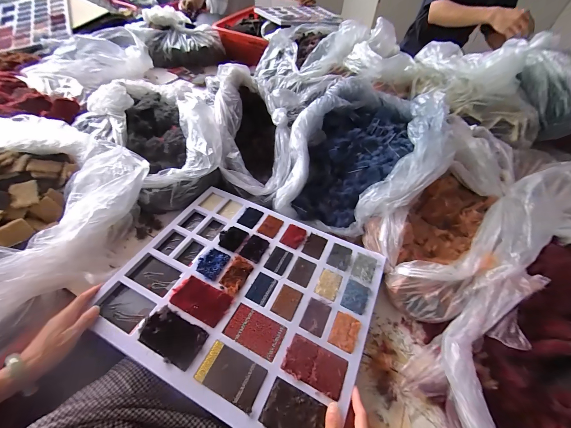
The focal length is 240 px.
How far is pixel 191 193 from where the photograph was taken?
0.58 meters

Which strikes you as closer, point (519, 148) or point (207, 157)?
point (207, 157)

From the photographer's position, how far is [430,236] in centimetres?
51.4

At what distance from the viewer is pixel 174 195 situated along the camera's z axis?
0.55 m

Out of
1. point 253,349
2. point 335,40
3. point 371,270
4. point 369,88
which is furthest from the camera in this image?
point 335,40

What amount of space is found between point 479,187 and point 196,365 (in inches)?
26.01

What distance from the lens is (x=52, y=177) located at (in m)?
0.53

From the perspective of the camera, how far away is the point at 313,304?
0.42 meters

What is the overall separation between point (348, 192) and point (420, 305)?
275 mm

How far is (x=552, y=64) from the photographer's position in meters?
0.72

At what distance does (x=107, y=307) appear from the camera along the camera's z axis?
1.323 ft

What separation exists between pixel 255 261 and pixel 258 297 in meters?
0.07

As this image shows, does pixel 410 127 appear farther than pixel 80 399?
Yes

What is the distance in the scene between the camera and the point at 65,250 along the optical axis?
0.44 metres

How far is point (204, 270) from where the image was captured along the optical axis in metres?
0.44

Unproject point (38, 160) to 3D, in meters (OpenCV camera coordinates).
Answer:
(-0.544, -0.118, 0.535)

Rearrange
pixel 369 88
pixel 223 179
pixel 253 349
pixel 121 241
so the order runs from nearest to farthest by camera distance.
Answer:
1. pixel 253 349
2. pixel 121 241
3. pixel 223 179
4. pixel 369 88

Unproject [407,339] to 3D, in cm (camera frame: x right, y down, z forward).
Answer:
(21.9, 22.5, 43.6)

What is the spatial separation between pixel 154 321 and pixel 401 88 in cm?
92.2

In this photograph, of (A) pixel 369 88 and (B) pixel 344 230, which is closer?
(B) pixel 344 230

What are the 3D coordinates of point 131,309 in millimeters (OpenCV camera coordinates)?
(-258, 161, 407)

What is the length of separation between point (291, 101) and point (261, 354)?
627 mm

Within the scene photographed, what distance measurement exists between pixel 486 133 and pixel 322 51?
57.3 cm
